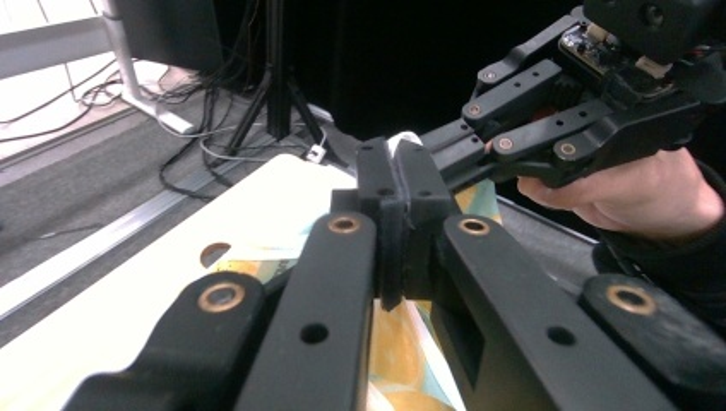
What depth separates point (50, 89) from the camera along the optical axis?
1671 millimetres

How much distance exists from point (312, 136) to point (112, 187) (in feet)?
2.634

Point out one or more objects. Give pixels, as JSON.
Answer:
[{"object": "fabric", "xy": [403, 348]}]

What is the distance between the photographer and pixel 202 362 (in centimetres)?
5.1

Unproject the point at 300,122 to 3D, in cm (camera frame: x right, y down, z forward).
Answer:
(-30.1, -40.1, 179.2)

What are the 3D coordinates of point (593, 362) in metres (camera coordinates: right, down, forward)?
(0.030, 0.021, 0.048)

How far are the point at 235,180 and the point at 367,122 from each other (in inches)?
24.16

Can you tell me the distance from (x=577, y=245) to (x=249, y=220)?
59.28 inches

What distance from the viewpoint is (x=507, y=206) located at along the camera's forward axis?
1.675 meters

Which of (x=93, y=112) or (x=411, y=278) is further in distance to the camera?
(x=93, y=112)

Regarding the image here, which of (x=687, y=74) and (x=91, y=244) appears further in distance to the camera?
(x=91, y=244)

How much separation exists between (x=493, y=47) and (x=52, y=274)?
5.107 feet

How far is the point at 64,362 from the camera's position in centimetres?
39.2

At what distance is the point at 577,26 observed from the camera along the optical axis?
18.2cm

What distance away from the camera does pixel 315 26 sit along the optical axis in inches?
58.12

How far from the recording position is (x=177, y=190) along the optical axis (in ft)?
4.598

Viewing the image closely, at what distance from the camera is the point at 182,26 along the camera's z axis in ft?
5.194

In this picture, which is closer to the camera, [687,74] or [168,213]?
[687,74]
